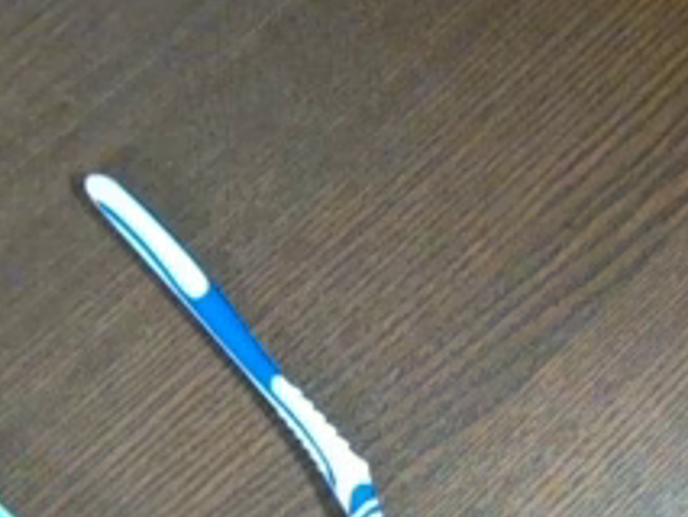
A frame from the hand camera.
Q1. how far apart pixel (521,447) and pixel (282,169)
In cm, please. Round it.
A1. 11

Q2. what depth is pixel (521,447) at
In cm, please. Round it.
A2. 29

Q3. What distance separates pixel (253,30) from pixel (95,176) (cm)? Round it.
A3. 7

Q4. What's the 3D distance pixel (334,273) to pixel (550,159) (cm)? Round it.
A4. 8

Q5. What's the camera's distance to pixel (240,411) (cm)? Round it.
A5. 29

